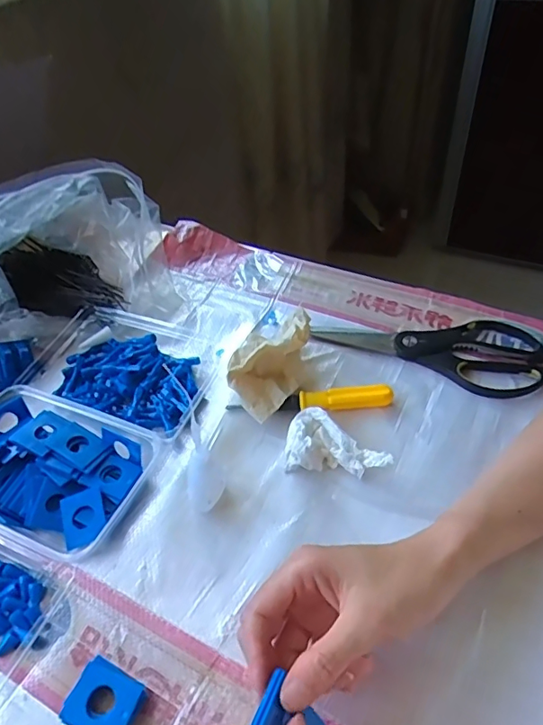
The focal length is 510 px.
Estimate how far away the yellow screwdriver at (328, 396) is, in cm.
44.2
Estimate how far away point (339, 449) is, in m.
0.393
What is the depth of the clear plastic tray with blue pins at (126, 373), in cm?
47.8
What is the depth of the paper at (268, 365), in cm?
45.6
